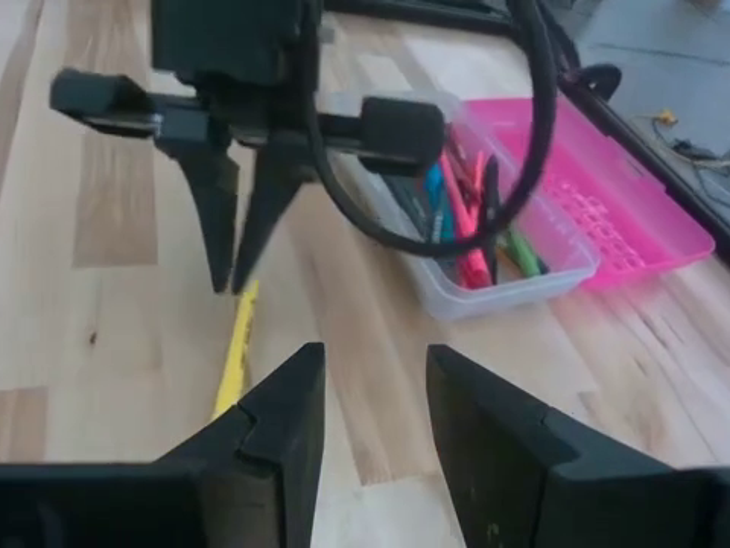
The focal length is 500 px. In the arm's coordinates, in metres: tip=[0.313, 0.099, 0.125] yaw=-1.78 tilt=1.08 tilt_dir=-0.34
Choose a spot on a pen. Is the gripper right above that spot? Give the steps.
Pen: pixel (234, 343)
Where the gripper would land: (271, 529)
Error right in the picture ≈ -0.028 m
Error up in the picture ≈ 0.091 m
Picture right, in the arm's axes = (cos(yaw), sin(yaw)) = (cos(-1.78), sin(-1.78)) = (-0.208, -0.978)
Picture up, in the arm's axes = (-sin(yaw), cos(yaw)) = (0.978, -0.208)
Move = error right × picture right + error up × picture up = -0.028 × (-0.208, -0.978) + 0.091 × (0.978, -0.208) = (0.095, 0.008) m
Target = tip + move = (0.313, 0.099) + (0.095, 0.008) = (0.408, 0.107) m
Distance to move = √(0.095² + 0.008²) = 0.095 m
Lined up (within 0.02 m)? 0.095 ≥ 0.02, so no
